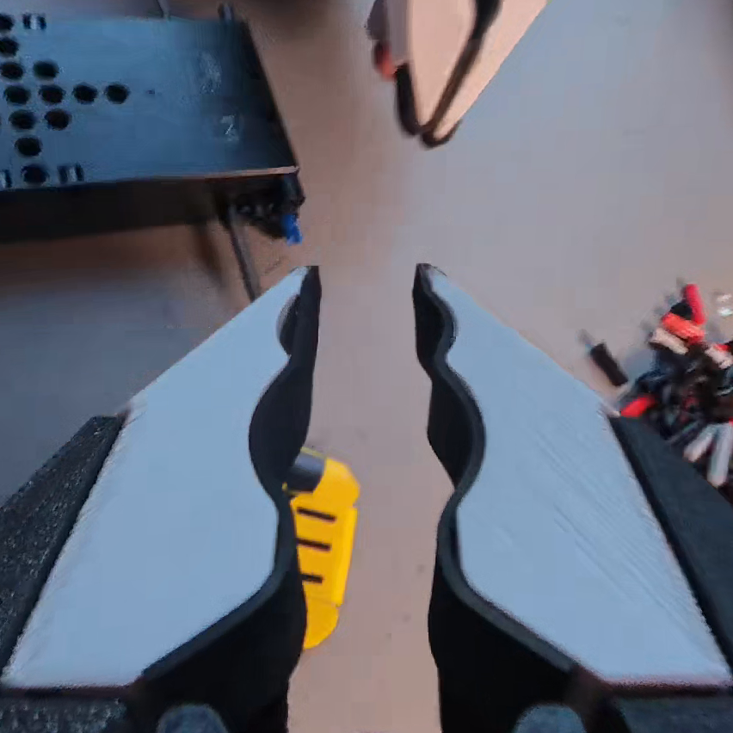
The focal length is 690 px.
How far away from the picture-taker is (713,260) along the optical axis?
0.280m

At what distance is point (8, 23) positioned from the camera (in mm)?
184

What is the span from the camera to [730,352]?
0.836ft

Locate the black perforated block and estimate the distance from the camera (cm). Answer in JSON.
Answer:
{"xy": [52, 118], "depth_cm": 17.5}

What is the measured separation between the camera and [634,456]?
88 mm

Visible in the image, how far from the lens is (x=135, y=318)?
0.618 feet

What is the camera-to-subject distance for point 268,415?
9.7 centimetres

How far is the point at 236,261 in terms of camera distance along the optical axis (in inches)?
8.07

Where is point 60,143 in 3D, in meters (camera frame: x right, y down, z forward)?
(-0.076, -0.056, 0.171)

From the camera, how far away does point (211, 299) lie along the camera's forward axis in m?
0.198
